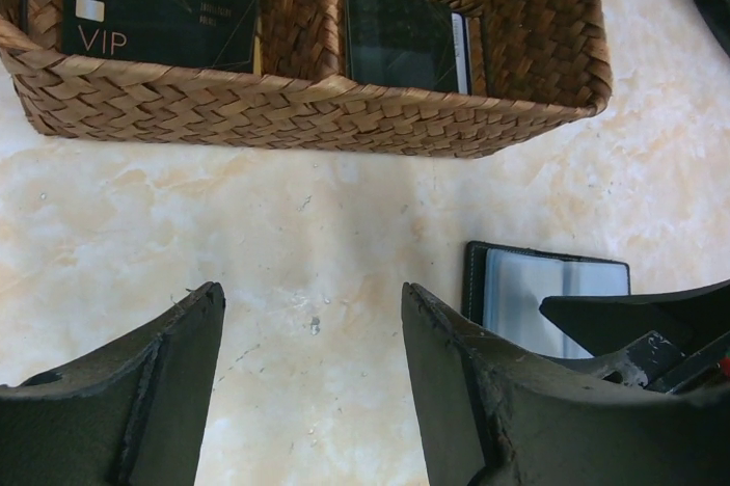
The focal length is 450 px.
how far left or right do the fingers have to go to be in line with the wicker tray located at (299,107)
Left: 0.005 meters

To get my fingers lined up with the dark card located at (170,26), which way and how far do I move sideways?
Left: 0.066 meters

How far past the fingertips, in the pointing direction, is the dark card located at (170,26)?
0.128 meters

What's the approach distance from the fingertips to the wicker tray?
0.064 meters

